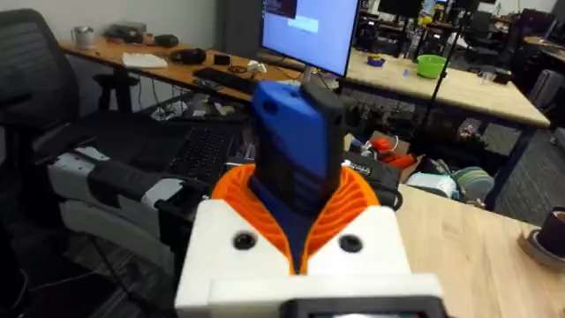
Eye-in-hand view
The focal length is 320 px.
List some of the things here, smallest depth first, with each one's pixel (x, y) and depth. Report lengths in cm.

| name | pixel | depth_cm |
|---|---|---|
| black office chair | [101, 173] | 41.5 |
| black keyboard | [205, 151] | 90.3 |
| orange power tool | [386, 153] | 121.0 |
| computer monitor | [319, 34] | 154.9 |
| black keyboard | [230, 80] | 174.6 |
| metal mug | [84, 36] | 176.2 |
| black headphones | [192, 56] | 190.1 |
| green bowl | [432, 66] | 243.2 |
| black office chair | [505, 59] | 514.4 |
| black office chair | [480, 48] | 535.3 |

